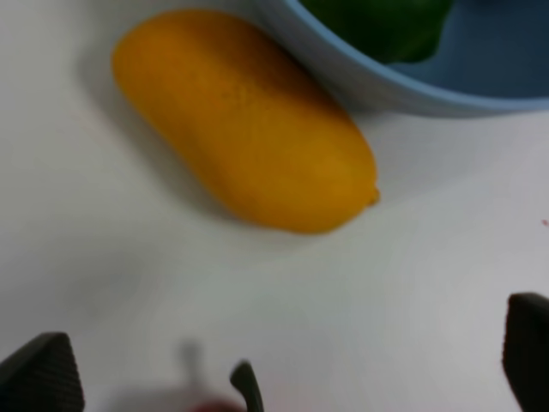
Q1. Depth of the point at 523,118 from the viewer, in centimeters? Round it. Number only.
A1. 24

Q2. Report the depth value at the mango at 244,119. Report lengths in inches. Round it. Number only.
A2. 7

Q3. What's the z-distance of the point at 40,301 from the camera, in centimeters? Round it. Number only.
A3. 19

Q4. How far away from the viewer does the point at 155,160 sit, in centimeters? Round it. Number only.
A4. 21

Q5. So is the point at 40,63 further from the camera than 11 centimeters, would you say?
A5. Yes

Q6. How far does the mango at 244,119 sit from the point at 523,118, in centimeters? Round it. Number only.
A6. 14

